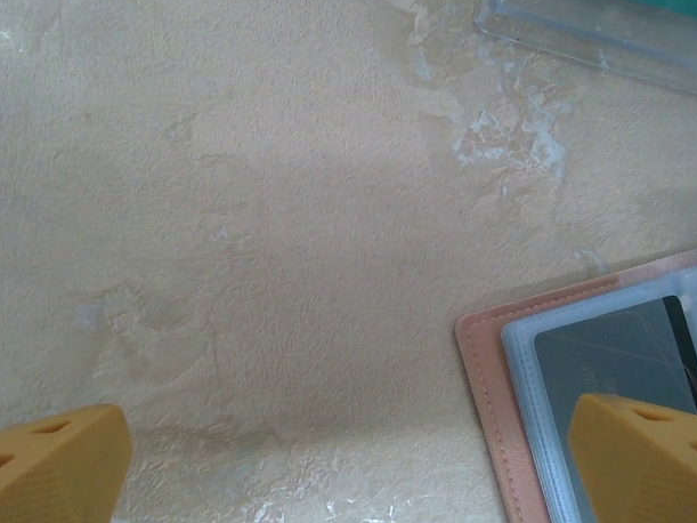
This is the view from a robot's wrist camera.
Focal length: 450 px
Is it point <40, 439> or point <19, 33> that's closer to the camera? point <40, 439>
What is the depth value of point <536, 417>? roughly 5.5 inches
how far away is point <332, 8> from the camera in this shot roughly 5.9 inches
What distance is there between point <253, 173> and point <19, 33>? roughly 3.3 inches
